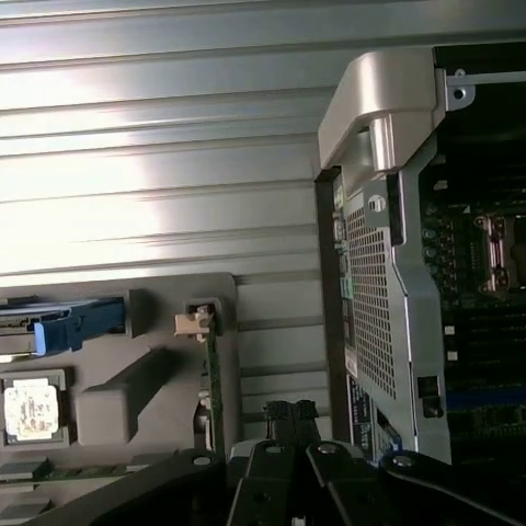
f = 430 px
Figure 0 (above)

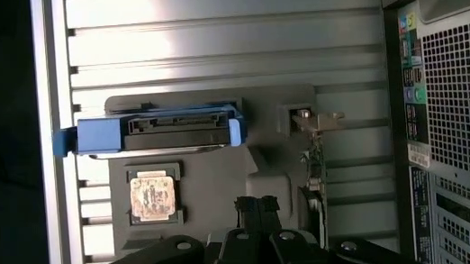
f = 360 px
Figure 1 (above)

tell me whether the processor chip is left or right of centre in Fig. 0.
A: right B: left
B
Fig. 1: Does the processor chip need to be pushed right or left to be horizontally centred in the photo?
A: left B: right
B
